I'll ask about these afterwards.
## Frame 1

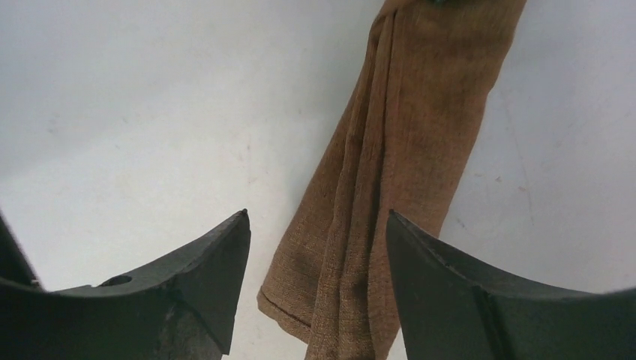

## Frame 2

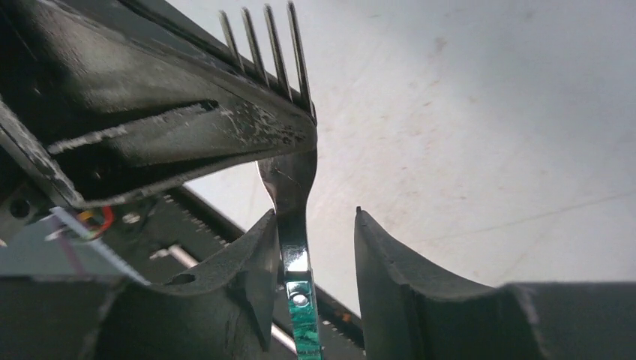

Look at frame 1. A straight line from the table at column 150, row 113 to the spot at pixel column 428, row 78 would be 15.9 cm long.
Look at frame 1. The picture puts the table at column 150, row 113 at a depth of 18.3 cm.
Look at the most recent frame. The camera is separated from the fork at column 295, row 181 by 12.7 cm.
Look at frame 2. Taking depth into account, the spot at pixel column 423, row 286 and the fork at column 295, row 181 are 7.0 cm apart.
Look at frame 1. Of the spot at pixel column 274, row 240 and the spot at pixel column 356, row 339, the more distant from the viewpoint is the spot at pixel column 274, row 240.
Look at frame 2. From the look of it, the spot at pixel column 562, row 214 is 28.1 cm from the camera.
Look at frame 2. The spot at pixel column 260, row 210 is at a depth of 35.9 cm.
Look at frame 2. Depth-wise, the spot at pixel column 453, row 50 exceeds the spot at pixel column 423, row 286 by 21.4 cm.
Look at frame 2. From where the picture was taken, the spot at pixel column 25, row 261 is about 46.9 cm away.
